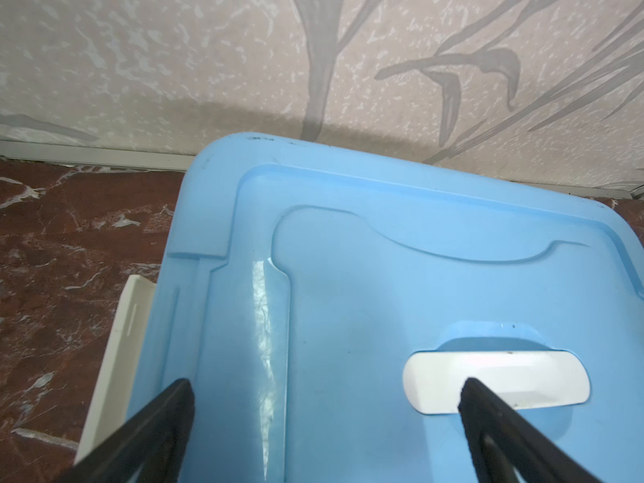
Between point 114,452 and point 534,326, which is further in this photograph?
point 534,326

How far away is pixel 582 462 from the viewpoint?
129 millimetres

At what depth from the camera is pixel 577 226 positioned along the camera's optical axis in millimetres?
200

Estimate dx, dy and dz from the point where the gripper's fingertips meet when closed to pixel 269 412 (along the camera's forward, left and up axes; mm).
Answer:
(9, 20, -10)

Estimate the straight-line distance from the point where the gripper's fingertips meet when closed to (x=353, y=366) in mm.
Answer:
26

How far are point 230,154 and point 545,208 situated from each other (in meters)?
0.214

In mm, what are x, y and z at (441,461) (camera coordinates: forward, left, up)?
(112, -50, -86)

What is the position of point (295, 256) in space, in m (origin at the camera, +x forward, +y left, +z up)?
(0.130, 0.012, -0.007)

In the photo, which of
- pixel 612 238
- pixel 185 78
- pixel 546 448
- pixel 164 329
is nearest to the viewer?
pixel 546 448

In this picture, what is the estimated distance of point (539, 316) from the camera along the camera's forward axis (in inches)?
6.07

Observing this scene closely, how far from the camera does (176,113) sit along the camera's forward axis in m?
0.304

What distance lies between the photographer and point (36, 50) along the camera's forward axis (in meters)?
0.234

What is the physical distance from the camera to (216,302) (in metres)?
0.113

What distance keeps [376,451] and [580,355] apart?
135 mm

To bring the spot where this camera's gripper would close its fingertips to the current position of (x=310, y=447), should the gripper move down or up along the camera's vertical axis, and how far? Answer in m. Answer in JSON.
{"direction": "down", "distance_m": 0.022}

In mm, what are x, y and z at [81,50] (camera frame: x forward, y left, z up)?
(238, 208, 155)

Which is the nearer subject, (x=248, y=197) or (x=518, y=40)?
(x=248, y=197)

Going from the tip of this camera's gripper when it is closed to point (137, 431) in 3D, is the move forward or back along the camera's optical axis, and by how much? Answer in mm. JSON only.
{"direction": "back", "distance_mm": 23}

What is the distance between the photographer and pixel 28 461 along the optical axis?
207 mm

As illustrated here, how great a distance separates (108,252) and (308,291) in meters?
0.255

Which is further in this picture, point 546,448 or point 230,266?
point 230,266

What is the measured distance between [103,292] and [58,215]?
9.0cm

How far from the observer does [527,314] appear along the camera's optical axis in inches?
5.99

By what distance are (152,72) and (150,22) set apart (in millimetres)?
45

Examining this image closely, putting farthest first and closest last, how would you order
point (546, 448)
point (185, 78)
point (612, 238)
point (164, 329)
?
point (185, 78) > point (612, 238) > point (164, 329) > point (546, 448)

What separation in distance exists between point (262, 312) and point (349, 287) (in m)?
0.042

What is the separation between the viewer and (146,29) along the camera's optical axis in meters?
0.230
